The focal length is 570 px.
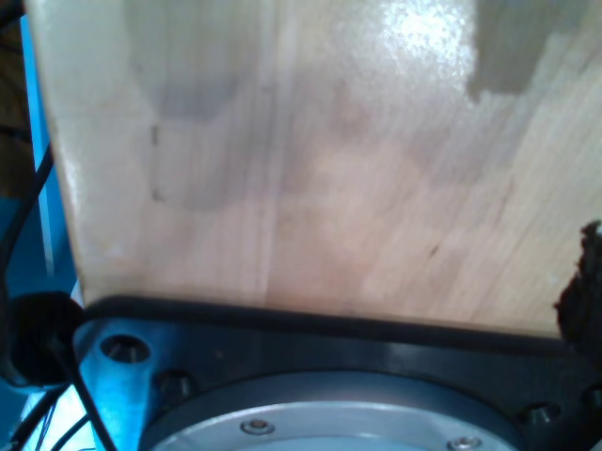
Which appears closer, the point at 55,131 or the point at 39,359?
the point at 55,131

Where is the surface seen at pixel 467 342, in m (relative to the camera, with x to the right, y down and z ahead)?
(0.042, 0.028, 0.143)

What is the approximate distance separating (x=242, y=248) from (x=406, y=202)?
0.037 meters

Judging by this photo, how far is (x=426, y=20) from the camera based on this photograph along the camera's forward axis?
0.302 ft

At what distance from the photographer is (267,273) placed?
0.132m

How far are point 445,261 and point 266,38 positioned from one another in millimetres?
64

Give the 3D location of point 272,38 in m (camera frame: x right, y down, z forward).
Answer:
(-0.004, -0.031, 0.094)

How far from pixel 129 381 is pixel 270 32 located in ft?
0.333

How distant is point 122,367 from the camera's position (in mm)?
149

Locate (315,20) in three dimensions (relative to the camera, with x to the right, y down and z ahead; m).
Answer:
(0.003, -0.034, 0.092)

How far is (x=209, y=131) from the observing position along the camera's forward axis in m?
0.107

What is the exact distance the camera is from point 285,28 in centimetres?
9.3

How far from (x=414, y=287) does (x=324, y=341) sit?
0.026 meters

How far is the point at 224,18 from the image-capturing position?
3.64 inches

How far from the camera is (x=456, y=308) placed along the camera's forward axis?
0.139 m

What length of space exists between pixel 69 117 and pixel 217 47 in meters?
0.032

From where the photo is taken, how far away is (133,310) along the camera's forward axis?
136 mm

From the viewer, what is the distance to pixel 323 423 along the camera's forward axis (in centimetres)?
14.2

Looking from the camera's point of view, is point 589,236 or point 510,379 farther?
point 510,379

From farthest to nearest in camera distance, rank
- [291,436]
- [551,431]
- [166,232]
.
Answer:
[551,431] → [291,436] → [166,232]

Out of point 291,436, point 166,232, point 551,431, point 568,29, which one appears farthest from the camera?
point 551,431

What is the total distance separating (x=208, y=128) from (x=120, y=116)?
0.052 ft

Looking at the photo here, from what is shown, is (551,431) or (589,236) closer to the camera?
(589,236)
